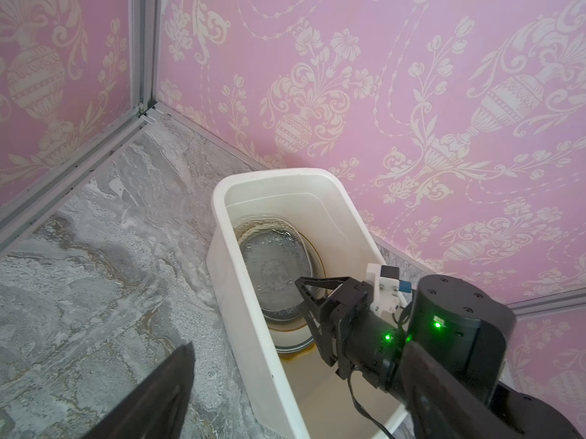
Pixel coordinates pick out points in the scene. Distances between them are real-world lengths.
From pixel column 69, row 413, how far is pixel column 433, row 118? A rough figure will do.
About 668 mm, straight-line.
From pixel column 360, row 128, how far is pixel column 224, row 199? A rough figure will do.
About 330 mm, straight-line.
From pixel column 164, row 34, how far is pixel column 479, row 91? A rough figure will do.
About 581 mm, straight-line.
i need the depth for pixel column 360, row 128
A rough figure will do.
Roughly 507 mm from the viewpoint.
